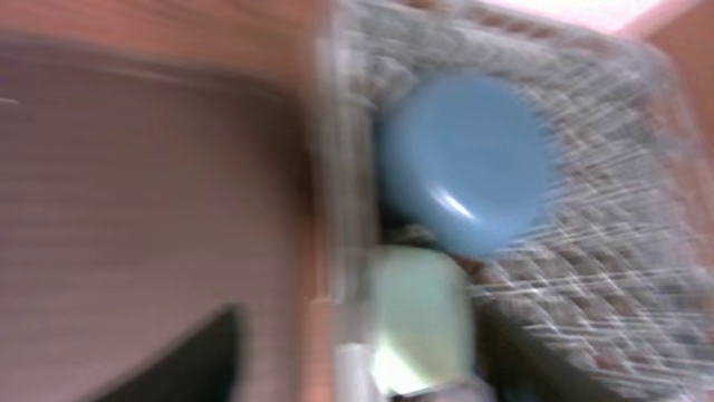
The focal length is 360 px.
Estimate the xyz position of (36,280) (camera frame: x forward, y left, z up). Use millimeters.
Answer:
(282, 249, -64)

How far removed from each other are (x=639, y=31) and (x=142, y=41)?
0.767 metres

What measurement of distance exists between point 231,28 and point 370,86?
17.1cm

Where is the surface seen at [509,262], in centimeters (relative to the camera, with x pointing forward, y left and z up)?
(41.9, -18.1, -7.4)

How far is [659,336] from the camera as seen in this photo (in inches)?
18.13

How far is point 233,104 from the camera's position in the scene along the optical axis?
38.1cm

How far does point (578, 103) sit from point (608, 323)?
0.308 m

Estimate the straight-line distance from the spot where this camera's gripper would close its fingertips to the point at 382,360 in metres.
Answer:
0.179

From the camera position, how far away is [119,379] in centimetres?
28.1

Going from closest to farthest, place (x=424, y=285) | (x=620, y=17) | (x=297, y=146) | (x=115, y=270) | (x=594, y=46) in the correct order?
(x=424, y=285)
(x=115, y=270)
(x=297, y=146)
(x=594, y=46)
(x=620, y=17)

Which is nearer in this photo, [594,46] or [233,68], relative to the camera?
[233,68]

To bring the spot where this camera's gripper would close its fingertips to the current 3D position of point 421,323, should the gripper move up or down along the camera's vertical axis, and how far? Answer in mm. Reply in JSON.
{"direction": "down", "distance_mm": 55}

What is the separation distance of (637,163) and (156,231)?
629 millimetres

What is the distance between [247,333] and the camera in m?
0.322

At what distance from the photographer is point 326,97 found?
371mm

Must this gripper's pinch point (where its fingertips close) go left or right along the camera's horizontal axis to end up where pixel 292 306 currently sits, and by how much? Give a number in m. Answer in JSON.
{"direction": "left", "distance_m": 0.057}

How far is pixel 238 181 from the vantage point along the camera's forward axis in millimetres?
359

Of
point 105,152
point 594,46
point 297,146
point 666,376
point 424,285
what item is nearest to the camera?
point 424,285

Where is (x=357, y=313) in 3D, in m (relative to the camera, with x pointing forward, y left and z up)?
(0.279, -0.003, -0.088)

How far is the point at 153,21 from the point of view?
37.8cm

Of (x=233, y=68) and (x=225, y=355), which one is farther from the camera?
(x=233, y=68)

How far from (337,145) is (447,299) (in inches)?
6.46

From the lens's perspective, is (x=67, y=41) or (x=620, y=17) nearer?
(x=67, y=41)

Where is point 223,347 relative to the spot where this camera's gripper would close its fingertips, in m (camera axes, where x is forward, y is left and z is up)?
(-0.011, 0.030, 0.000)

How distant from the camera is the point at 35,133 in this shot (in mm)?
310

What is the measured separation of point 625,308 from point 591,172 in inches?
7.26

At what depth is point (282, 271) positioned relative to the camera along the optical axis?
34.9 centimetres
